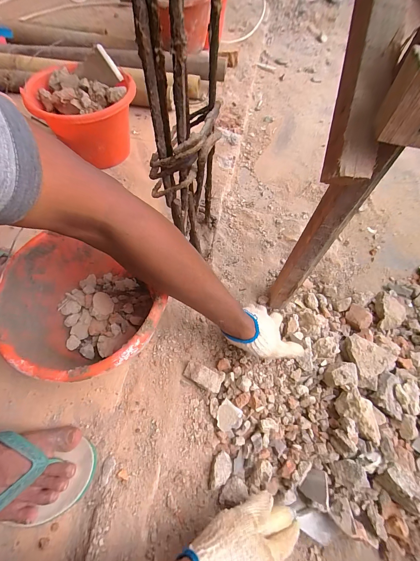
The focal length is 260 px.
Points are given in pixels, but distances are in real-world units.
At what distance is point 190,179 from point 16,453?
1.492ft

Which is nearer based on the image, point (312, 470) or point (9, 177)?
point (9, 177)

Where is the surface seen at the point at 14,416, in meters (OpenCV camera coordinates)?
(-0.322, 0.223, 0.424)

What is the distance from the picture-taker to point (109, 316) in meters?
0.47

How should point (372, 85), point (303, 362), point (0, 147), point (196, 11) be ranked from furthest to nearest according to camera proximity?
point (196, 11), point (303, 362), point (372, 85), point (0, 147)

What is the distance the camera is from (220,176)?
0.69 metres

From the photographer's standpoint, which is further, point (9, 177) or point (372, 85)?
point (372, 85)

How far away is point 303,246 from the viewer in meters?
0.43

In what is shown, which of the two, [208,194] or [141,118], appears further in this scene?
[141,118]

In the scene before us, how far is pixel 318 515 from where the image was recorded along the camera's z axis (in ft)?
1.35

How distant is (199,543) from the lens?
0.982 feet

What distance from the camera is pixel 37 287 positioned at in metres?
0.42

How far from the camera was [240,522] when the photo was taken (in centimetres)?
32.3

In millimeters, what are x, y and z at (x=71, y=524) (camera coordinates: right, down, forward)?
(-196, 346, 366)

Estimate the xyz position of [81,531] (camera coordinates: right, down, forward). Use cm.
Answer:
(-18.0, 35.0, 36.0)

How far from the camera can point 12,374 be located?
0.46 metres

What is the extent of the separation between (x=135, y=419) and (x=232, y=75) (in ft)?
3.56

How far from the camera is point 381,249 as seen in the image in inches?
26.63

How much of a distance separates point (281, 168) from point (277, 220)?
0.717ft

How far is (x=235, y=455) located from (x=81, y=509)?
0.24 m

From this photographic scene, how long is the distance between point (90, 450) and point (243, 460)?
24.2cm

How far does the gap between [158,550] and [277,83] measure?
137.2cm

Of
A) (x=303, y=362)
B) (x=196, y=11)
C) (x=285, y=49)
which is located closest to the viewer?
(x=303, y=362)
